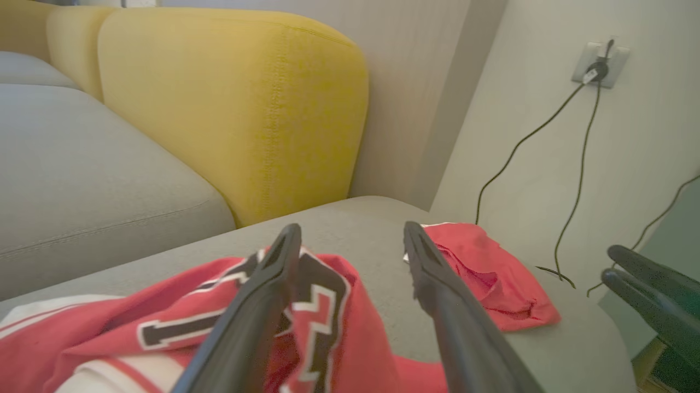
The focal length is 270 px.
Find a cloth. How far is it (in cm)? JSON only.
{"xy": [518, 303], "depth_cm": 31.0}
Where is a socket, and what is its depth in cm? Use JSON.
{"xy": [594, 49], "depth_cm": 54.8}
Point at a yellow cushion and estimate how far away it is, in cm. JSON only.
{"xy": [237, 83], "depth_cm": 48.5}
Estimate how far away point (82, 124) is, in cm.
63.5
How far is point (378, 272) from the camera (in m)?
0.33
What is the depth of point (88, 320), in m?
0.12
